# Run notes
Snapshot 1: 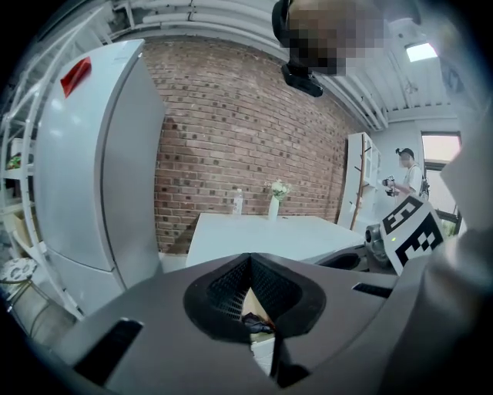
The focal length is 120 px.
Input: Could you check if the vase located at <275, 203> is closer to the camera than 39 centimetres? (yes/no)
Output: No.
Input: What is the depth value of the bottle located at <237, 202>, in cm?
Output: 80.1 centimetres.
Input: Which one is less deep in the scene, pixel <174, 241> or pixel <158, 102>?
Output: Pixel <158, 102>.
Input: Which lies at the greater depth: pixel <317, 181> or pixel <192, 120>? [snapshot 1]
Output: Pixel <317, 181>.
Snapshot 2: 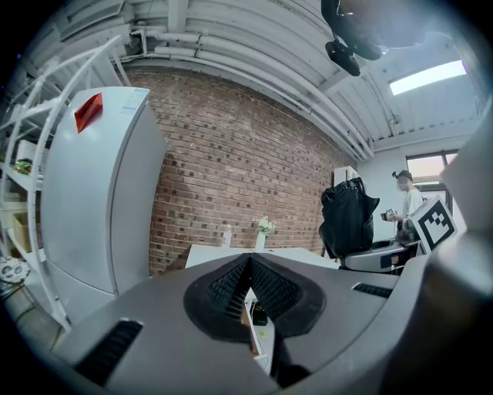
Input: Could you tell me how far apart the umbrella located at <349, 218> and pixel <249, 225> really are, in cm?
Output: 93.9 centimetres.
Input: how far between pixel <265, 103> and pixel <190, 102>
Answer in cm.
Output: 82.5 centimetres.
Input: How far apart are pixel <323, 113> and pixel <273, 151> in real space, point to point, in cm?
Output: 94.7 centimetres.
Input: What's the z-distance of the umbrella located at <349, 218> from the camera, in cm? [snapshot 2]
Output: 15.0 centimetres.
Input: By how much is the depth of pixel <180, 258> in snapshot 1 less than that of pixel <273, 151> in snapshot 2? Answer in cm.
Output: 35.3 centimetres.
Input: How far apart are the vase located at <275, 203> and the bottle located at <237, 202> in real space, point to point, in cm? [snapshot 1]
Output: 29.6 centimetres.
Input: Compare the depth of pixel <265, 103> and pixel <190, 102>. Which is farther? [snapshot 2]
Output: Pixel <265, 103>.
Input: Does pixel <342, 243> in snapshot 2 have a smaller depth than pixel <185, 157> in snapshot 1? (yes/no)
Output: Yes.
